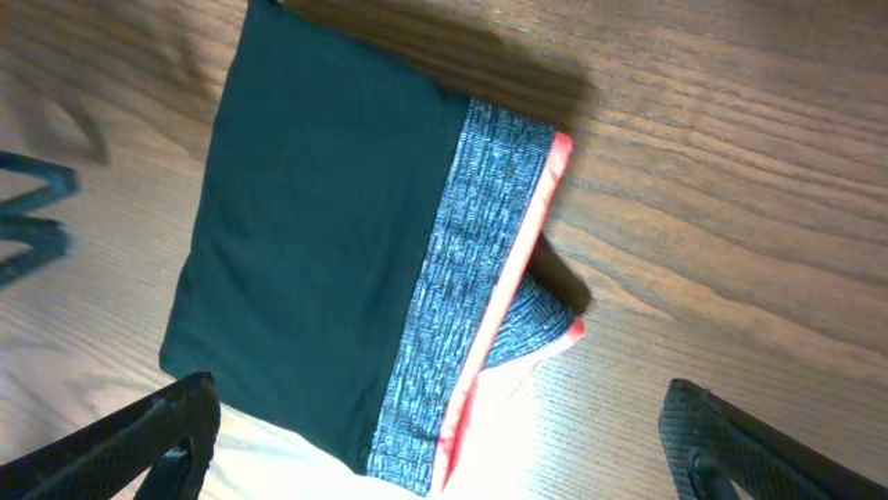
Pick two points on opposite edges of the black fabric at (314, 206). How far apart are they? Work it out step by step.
Actual size: about 20.3 cm
Opposite edges: (255, 415), (361, 44)
Size in the image = sqrt((361 - 255)^2 + (415 - 44)^2) = 386 px
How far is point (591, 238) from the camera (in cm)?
22.7
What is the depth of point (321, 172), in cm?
21.0
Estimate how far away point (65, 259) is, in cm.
31.9
